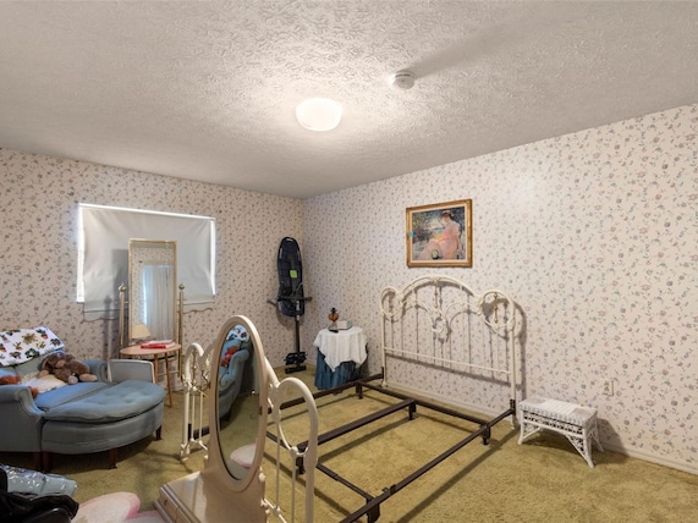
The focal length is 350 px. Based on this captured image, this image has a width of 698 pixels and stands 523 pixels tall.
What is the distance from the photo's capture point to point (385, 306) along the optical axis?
4.16 metres

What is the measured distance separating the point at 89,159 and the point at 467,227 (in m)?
3.70

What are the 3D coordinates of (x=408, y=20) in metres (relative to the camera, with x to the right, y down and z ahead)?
(0.26, -1.05, 1.51)

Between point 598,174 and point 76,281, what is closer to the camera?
point 598,174

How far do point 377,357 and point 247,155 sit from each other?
2.70 m

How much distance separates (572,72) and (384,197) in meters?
2.45

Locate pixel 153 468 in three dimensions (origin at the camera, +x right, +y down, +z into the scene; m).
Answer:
(-1.35, 1.43, 2.48)

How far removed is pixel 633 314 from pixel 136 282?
4.47 m

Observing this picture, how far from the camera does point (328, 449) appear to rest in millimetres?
2688

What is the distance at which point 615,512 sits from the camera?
1.92 metres

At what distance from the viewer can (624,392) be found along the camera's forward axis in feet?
8.25

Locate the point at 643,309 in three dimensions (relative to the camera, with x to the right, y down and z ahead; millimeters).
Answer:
(2115, 345, 2435)

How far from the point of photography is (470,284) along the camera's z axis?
11.2 feet

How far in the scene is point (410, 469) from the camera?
94.2 inches

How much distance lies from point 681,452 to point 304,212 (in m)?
4.72

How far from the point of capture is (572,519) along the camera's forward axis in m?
1.88

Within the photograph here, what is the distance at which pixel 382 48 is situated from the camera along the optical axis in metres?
1.70

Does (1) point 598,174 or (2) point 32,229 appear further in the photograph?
(2) point 32,229

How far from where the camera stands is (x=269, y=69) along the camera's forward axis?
1884mm

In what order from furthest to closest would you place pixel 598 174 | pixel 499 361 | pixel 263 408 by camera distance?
pixel 499 361 > pixel 598 174 > pixel 263 408

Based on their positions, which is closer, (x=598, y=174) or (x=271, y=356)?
(x=598, y=174)

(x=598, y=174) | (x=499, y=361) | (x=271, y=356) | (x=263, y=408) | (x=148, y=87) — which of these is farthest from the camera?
(x=271, y=356)

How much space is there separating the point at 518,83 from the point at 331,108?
112 centimetres
